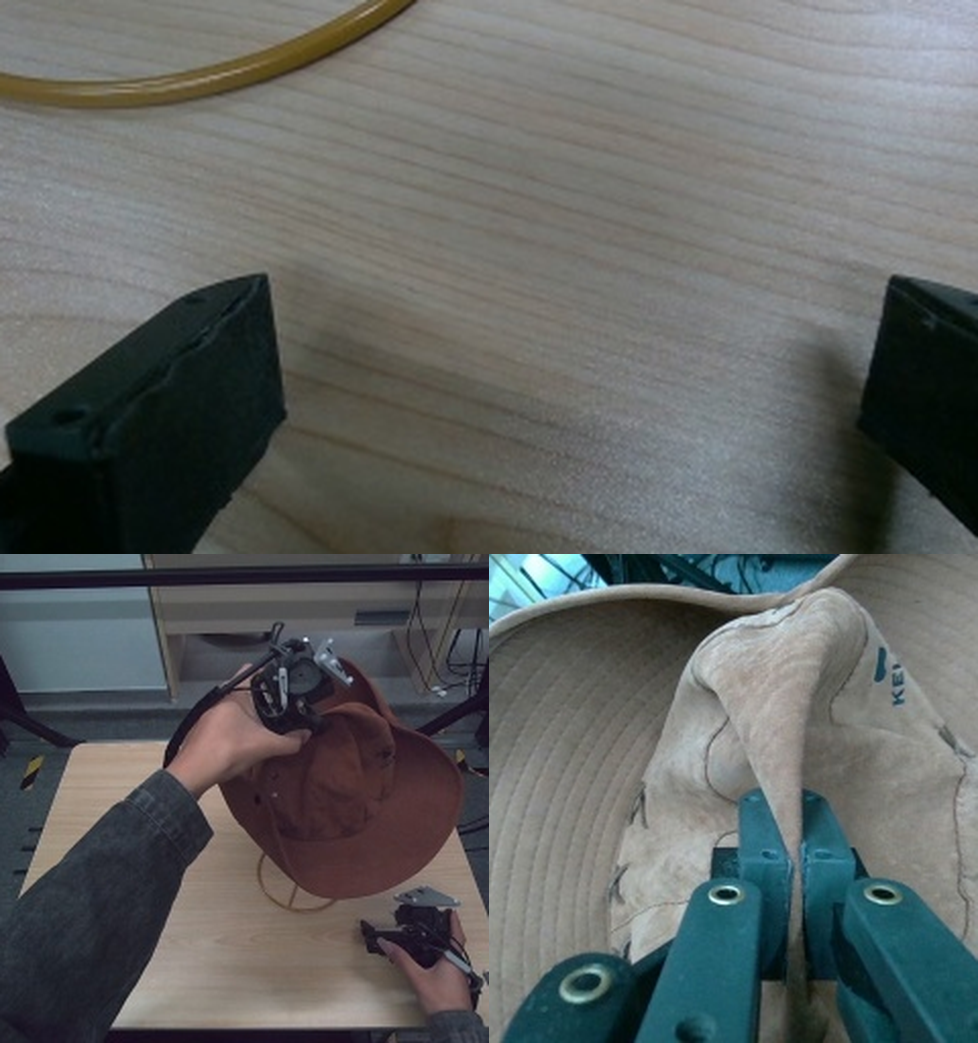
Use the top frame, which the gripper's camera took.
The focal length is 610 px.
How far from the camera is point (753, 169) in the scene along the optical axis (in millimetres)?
92

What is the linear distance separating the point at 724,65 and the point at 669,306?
46 mm

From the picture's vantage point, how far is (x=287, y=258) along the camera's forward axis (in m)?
0.089

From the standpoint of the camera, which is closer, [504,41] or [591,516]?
[591,516]

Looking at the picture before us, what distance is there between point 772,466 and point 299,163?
3.11 inches

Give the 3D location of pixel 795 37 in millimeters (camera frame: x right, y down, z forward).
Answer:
(54, -42, 102)

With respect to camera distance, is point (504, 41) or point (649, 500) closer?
point (649, 500)

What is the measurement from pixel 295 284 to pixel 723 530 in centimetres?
6.4

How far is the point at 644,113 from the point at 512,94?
0.072ft

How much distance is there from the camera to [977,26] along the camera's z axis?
0.330 feet

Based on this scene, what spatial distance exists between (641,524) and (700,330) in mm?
26

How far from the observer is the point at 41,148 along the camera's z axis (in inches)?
3.63

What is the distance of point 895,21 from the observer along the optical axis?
0.336 ft

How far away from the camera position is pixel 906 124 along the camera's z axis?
3.66 inches

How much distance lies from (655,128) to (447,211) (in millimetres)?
36

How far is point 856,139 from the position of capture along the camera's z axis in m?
0.093

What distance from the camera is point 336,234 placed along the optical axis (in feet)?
0.296

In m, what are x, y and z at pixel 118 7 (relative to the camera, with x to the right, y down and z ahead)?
(-0.063, -0.046, 0.105)

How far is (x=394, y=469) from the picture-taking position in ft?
0.252

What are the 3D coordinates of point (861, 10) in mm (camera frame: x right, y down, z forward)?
(67, -48, 104)

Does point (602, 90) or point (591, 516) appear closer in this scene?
point (591, 516)
